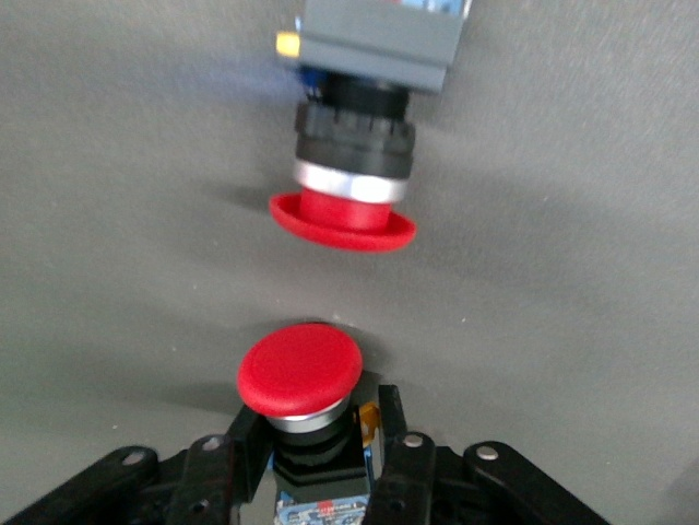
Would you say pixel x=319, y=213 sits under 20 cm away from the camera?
yep
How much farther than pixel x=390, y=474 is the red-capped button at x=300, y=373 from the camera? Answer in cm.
3.1 cm
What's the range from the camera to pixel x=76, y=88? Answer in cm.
11.5 cm
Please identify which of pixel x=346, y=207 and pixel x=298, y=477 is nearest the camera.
pixel x=346, y=207
